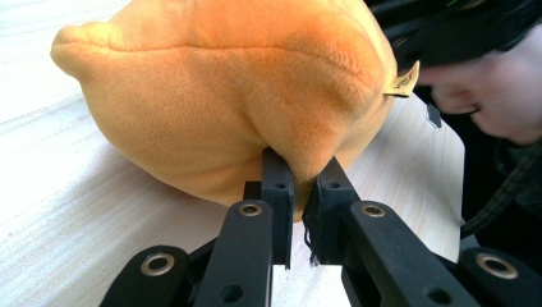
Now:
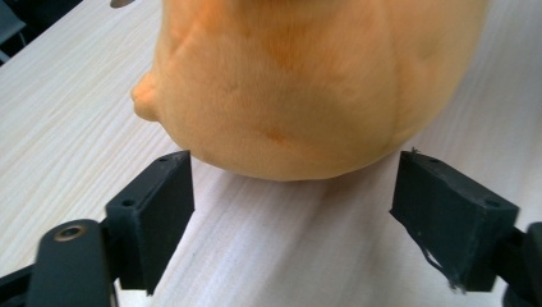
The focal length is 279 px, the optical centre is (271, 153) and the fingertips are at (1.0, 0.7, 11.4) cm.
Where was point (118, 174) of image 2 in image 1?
out of view
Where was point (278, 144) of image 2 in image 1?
[214, 155]
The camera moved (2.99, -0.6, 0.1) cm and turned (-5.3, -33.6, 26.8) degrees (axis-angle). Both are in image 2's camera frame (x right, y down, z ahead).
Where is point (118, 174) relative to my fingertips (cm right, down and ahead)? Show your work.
In image 1: out of view, so can't triangulate
Estimated depth ≈ 18.9 cm
Right of the camera = (x − centre x) × depth / focal length = (118 − 271) × 18.9 / 279 = -10.4 cm
Down from the camera = (y − centre y) × depth / focal length = (174 − 153) × 18.9 / 279 = 1.4 cm
Offset = (right, down, depth) − fingertips = (-10.4, 1.4, 18.9) − (1.0, 0.7, 11.4) = (-11.4, 0.7, 7.5) cm
Between the fingers? no
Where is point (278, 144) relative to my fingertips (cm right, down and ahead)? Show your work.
In image 1: (214, 155)
Lens distortion: small
Corrected for the turn = (214, 155) rotated by (5.3, 33.6, -26.8) degrees = (379, 116)
Parallax in x = 379 − 278 = 101 px
Pixels from centre = 379 − 271 = 108 px
Depth = (focal length × move right − pixels from centre × move ahead) / parallax = (279 × 2.99 − 108 × 0.1) / 101 = (834.21 − 10.8) / 101 = 823.41 / 101 = 8.2 cm
Right of the camera = (x − centre x) × depth / focal length = (278 − 271) × 8.2 / 279 = 0.2 cm
Down from the camera = (y − centre y) × depth / focal length = (144 − 153) × 8.2 / 279 = -0.3 cm
Offset = (right, down, depth) − fingertips = (0.2, -0.3, 8.2) − (1.0, 0.7, 11.4) = (-0.8, -1.0, -3.2) cm
Between the fingers? no
